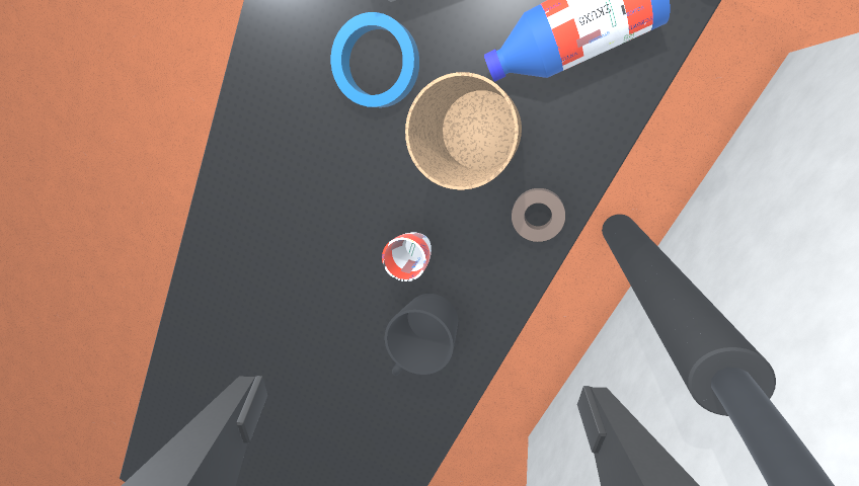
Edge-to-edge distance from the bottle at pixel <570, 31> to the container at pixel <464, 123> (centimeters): 0.5
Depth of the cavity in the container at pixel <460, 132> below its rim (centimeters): 13.9
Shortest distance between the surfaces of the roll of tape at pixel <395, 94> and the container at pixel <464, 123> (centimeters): 4.8
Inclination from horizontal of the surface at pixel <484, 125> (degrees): 0
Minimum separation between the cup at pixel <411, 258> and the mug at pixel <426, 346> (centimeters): 3.4
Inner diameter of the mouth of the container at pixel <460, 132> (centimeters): 9.6
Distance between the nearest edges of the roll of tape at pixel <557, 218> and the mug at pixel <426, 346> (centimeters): 13.2
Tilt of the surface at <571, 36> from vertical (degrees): 69
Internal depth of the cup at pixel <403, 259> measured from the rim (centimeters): 6.1
